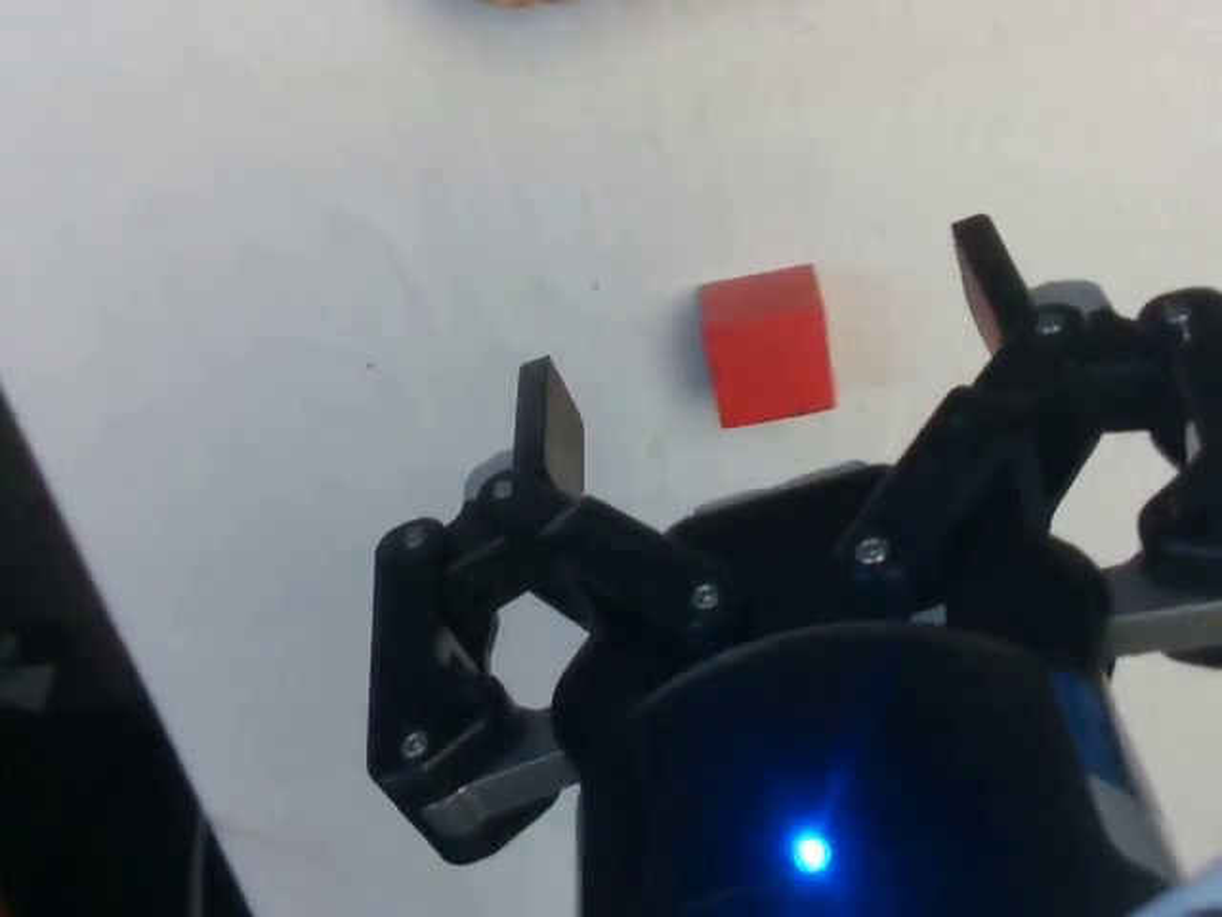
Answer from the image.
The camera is 0.488 metres above the table.
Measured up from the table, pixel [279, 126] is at 0.000 metres.
